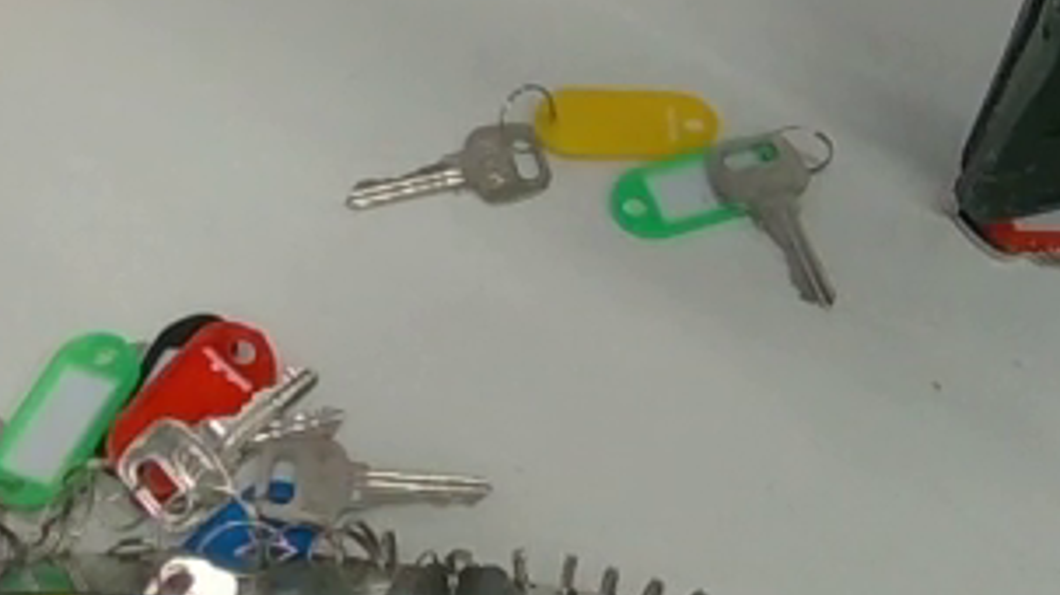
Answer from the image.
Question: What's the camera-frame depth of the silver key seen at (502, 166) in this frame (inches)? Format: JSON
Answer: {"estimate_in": 14.0}

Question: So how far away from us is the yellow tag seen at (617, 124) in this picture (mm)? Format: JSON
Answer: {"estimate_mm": 361}

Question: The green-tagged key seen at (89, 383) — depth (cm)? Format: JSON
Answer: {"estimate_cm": 32.4}

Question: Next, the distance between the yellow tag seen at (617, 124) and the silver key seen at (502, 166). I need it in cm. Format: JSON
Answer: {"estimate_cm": 3.3}

